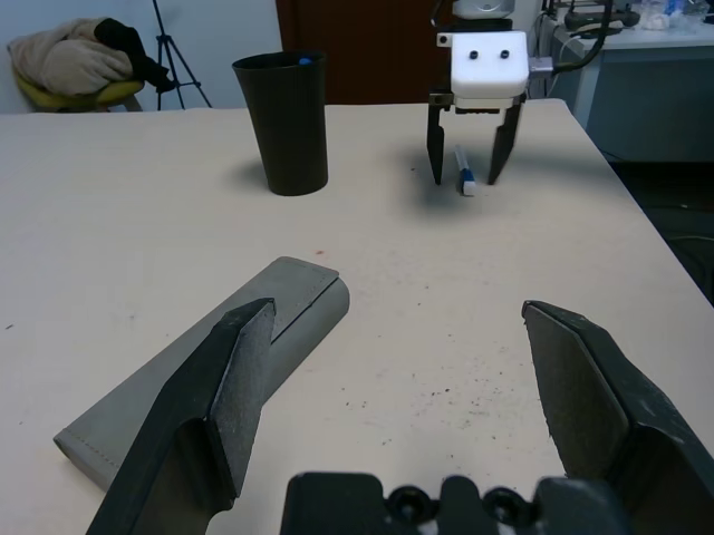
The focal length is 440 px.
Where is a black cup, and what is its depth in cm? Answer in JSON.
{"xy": [283, 83], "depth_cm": 34.5}
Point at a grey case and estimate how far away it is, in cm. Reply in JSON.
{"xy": [310, 295], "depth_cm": 24.1}
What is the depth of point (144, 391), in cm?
19.6
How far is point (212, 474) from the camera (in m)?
0.080
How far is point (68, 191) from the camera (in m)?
0.474
